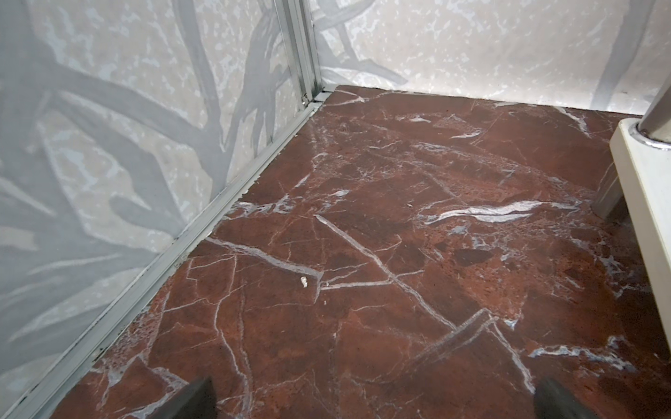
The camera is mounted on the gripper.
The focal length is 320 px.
<question>Is the spot at pixel (550, 179) nearer than 50 cm to the camera or not?</question>
<answer>yep</answer>
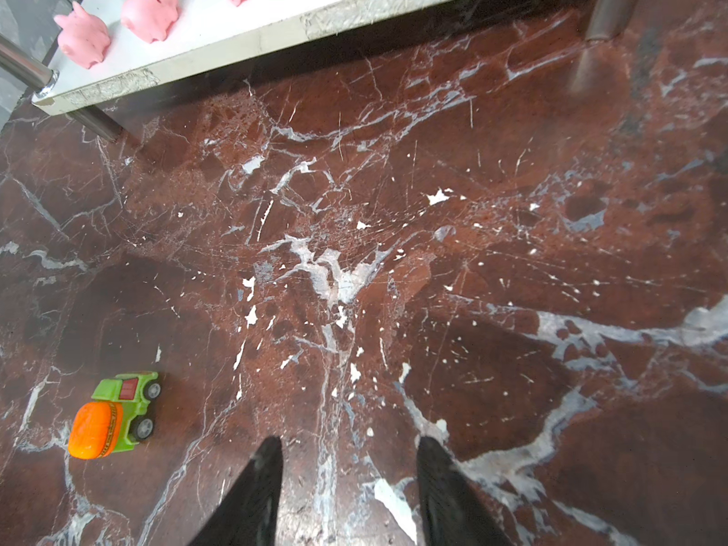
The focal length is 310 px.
<question>Is the shelf seen at (223, 37) nearer than 30 cm to the camera or not?</question>
<answer>yep</answer>
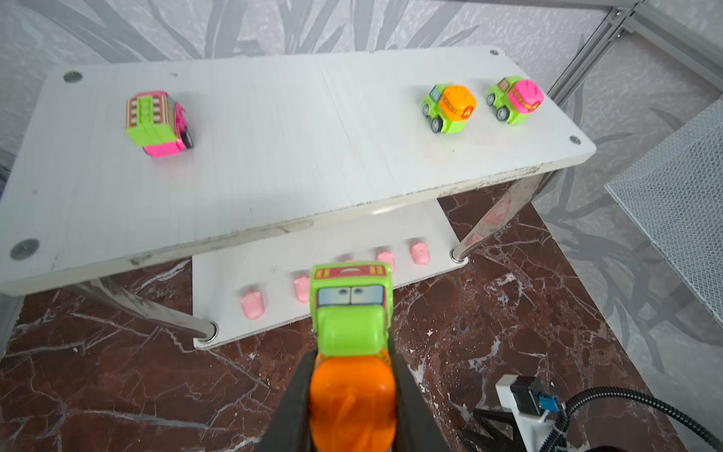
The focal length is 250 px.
<question>Is the plastic toys seen at (158, 123) nearer than 40 cm to the camera or not?</question>
<answer>yep</answer>
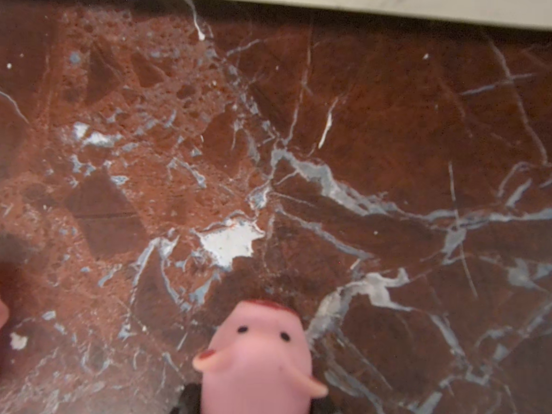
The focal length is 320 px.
<question>Is the brown marble worktop seen at (445, 178) nearer than 20 cm to the camera or not?</question>
<answer>yep</answer>
